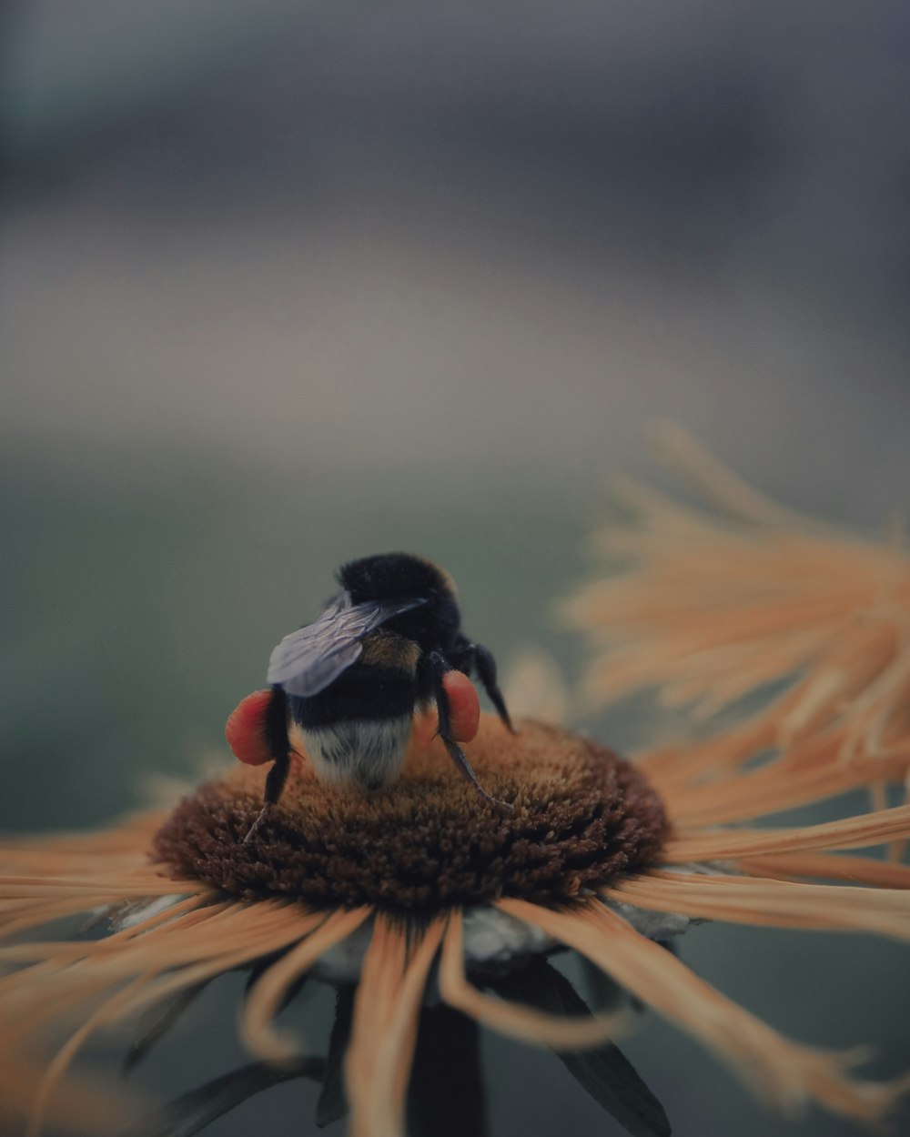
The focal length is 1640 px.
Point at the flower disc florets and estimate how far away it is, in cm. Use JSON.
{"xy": [428, 830], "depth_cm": 10.1}
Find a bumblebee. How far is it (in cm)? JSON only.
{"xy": [367, 678], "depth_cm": 11.0}
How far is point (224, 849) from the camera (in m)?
0.104
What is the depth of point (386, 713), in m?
0.108
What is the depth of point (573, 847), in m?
0.104
